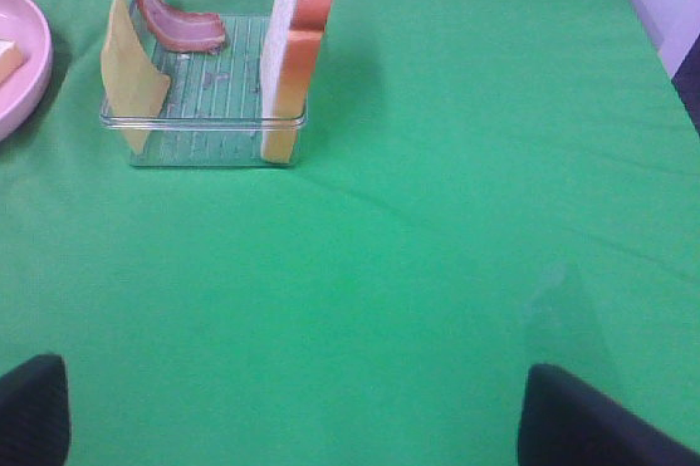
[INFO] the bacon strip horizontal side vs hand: left
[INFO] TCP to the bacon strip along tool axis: 43.3 centimeters
